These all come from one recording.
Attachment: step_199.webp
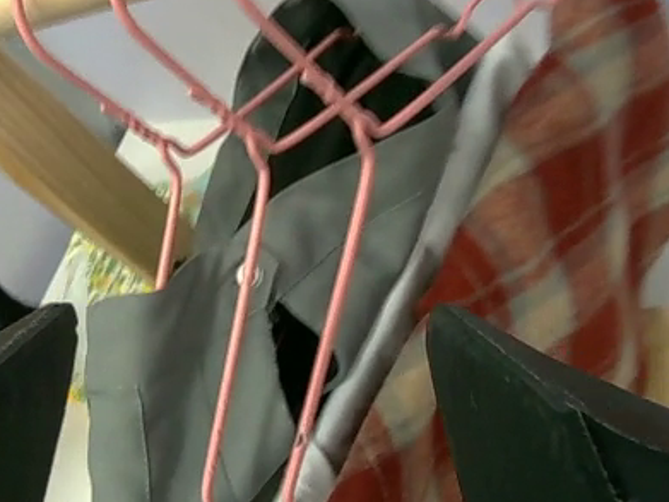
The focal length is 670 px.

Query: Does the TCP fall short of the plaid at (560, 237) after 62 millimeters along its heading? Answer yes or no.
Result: Yes
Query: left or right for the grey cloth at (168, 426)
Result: Left
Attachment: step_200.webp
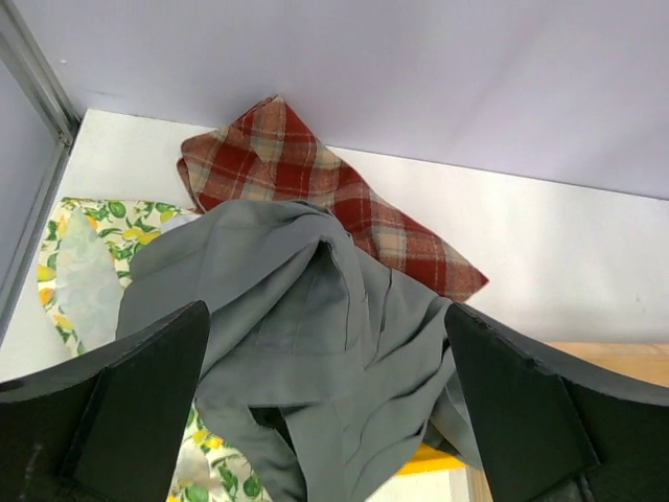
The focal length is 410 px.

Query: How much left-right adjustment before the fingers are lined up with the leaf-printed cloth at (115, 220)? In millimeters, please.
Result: Left 256 millimeters
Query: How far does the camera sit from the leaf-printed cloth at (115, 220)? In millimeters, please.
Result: 471 millimeters
